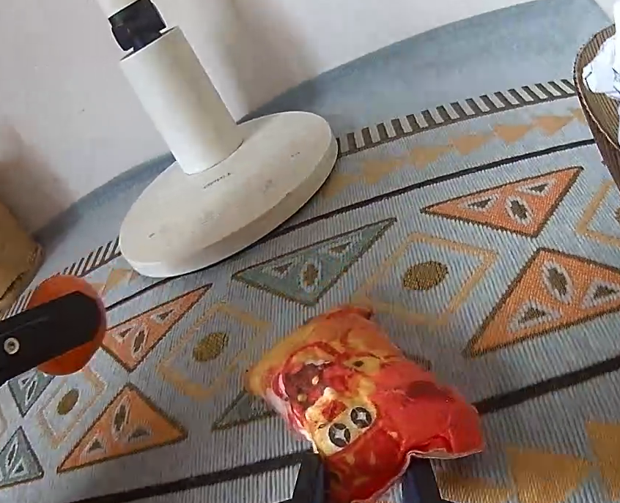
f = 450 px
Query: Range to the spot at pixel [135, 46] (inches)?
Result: Roughly 10.3in.
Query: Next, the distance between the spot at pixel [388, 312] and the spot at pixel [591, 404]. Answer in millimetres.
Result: Roughly 86mm.
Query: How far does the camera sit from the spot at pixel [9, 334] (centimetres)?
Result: Roughly 11.5cm.
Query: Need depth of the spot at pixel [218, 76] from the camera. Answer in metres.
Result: Roughly 0.353m.
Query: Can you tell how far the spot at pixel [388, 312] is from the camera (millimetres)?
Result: Roughly 176mm.
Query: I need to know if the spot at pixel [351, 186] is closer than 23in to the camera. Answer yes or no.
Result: Yes.
